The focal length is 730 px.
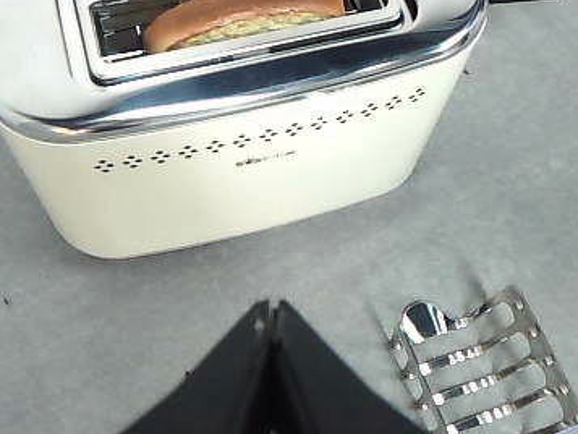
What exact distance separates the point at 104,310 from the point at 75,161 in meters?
0.16

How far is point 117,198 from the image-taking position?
1.226ft

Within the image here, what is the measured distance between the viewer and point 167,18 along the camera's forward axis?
1.086 feet

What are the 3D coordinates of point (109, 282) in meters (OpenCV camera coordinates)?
(-0.116, 0.042, 0.473)

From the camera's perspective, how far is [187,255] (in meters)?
0.48

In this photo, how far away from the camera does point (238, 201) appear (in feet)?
1.36

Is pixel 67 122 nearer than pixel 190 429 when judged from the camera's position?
No

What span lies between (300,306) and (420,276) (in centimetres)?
8.2

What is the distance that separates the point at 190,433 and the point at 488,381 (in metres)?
0.40

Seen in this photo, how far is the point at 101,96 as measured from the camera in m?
0.31

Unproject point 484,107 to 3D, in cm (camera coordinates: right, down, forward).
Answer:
(14.4, -8.1, 54.1)

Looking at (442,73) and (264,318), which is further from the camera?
(442,73)

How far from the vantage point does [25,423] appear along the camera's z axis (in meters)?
0.44

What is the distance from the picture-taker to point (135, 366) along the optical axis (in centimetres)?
45.2

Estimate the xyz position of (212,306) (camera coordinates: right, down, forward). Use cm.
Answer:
(-4.9, 5.7, 47.1)

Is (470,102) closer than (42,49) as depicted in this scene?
No

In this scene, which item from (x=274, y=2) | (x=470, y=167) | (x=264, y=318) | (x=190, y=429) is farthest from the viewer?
(x=470, y=167)

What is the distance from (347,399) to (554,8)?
0.56m

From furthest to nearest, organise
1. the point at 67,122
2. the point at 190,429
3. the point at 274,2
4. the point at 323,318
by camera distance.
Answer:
the point at 323,318 → the point at 274,2 → the point at 67,122 → the point at 190,429

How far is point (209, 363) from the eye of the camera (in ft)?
0.35

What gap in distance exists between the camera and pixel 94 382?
44.8 cm

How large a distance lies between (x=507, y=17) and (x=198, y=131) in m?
0.34

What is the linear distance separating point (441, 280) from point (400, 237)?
3.9 centimetres
